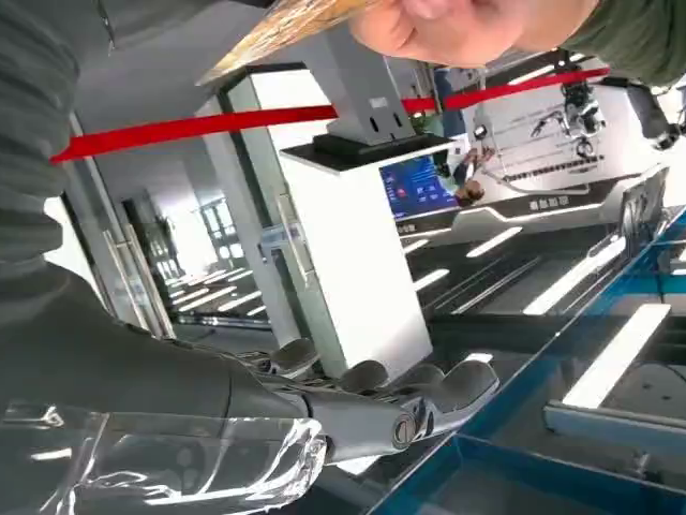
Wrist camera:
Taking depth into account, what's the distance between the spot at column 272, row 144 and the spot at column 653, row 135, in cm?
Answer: 244.2cm.
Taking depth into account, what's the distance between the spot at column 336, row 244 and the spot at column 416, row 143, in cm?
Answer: 224.7cm.
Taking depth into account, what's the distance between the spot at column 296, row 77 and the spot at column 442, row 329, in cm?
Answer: 265.5cm.
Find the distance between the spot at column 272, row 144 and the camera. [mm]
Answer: 3417mm.
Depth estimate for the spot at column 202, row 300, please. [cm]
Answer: 461.6cm.
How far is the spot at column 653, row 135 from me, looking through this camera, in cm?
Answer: 167.8cm.
